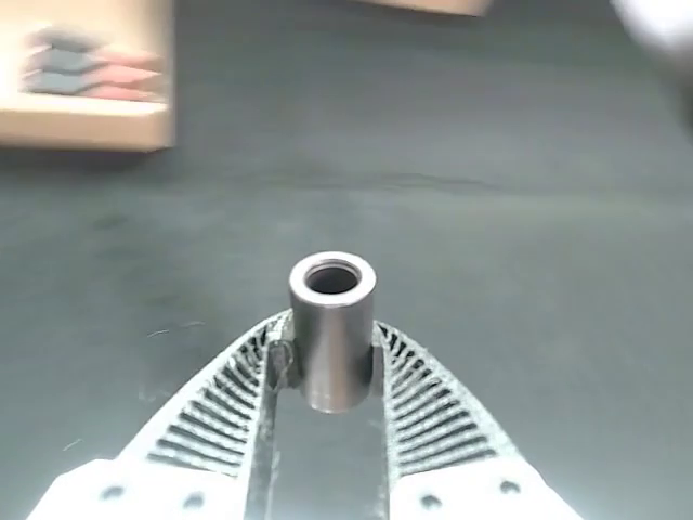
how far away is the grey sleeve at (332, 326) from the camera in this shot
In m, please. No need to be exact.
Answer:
0.11 m
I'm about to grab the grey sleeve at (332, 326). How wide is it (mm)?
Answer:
19 mm
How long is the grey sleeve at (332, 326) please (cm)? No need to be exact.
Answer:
4 cm
